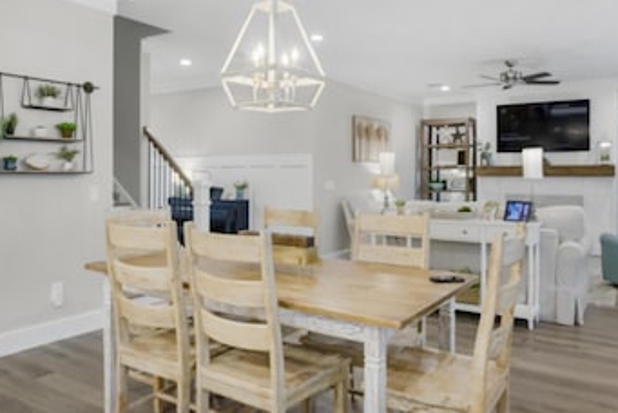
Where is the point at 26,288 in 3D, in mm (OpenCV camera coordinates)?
(-1965, 566, 3926)

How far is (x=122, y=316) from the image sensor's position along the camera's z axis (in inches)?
99.5

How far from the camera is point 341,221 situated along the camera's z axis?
8.14m

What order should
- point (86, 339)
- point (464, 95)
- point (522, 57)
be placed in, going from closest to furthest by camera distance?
1. point (86, 339)
2. point (522, 57)
3. point (464, 95)

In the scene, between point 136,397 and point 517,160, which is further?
point 517,160

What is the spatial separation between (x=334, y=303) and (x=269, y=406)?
1.49ft

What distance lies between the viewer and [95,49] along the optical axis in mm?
4235

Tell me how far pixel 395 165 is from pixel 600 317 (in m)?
5.56

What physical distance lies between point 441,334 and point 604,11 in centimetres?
340

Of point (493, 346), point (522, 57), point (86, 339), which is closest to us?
point (493, 346)

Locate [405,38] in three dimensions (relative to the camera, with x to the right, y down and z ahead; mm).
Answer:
(1025, -1780, 5576)

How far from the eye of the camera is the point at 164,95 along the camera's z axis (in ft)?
27.7

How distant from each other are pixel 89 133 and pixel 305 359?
2776 millimetres

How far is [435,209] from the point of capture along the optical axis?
528 cm

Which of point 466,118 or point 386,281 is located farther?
point 466,118

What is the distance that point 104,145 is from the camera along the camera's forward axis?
4335 millimetres

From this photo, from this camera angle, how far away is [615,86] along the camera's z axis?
7.79m

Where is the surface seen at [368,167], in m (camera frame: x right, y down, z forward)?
(1.00, -0.65, 8.79)

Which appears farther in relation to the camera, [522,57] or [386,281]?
[522,57]

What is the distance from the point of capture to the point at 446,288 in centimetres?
226

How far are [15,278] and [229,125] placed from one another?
4.52 m

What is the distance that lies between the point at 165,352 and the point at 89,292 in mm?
2153

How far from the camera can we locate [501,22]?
493 cm
